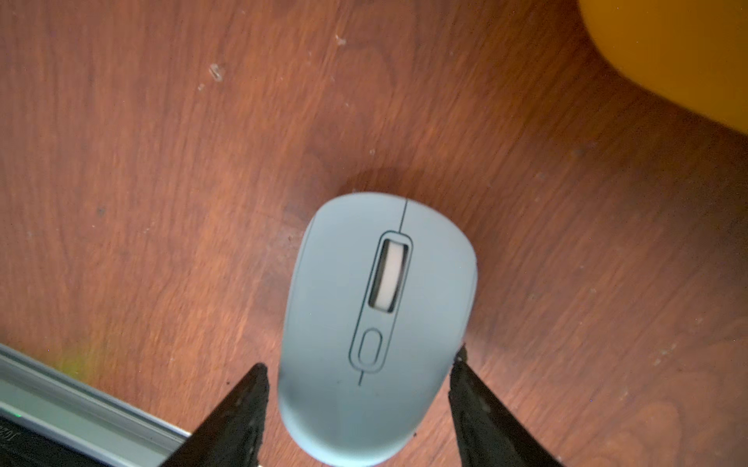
Query: The gripper needs to line up with the pale blue mouse at column 380, row 304; what side-to-side move does that take? (in cm)
Result: 0.4 cm right
Query: please estimate depth for the pale blue mouse at column 380, row 304
1. 5.0 cm 2. 8.0 cm
Result: 2. 8.0 cm
